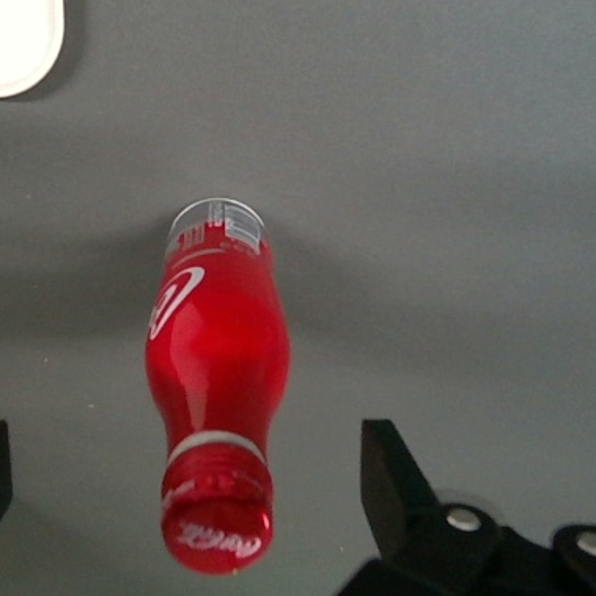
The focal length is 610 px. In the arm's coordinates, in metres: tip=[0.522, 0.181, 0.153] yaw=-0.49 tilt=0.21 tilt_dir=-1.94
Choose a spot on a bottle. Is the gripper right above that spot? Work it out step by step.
Bottle: at (217, 342)
Where the gripper would land: (182, 367)
Error right in the picture: about 0.011 m
Error up in the picture: about 0.003 m
Picture right, in the arm's axes = (cos(yaw), sin(yaw)) = (cos(-0.49), sin(-0.49)) = (0.882, -0.471)
Picture up, in the arm's axes = (-sin(yaw), cos(yaw)) = (0.471, 0.882)
Move = error right * picture right + error up * picture up = 0.011 * (0.882, -0.471) + 0.003 * (0.471, 0.882) = (0.011, -0.003) m
Goal = tip + move = (0.522, 0.181) + (0.011, -0.003) = (0.533, 0.178) m
Distance to move = sqrt(0.011^2 + (-0.003)^2) = 0.011 m
Lined up (within 0.02 m)? 0.011 < 0.02, so yes
